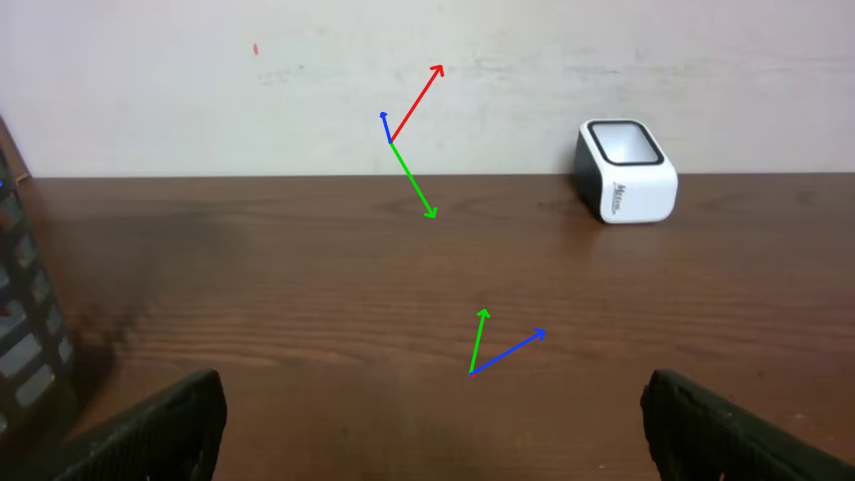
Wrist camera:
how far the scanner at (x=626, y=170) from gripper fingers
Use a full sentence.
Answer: Measured from the fingertips, the scanner at (x=626, y=170) is 442 mm away.
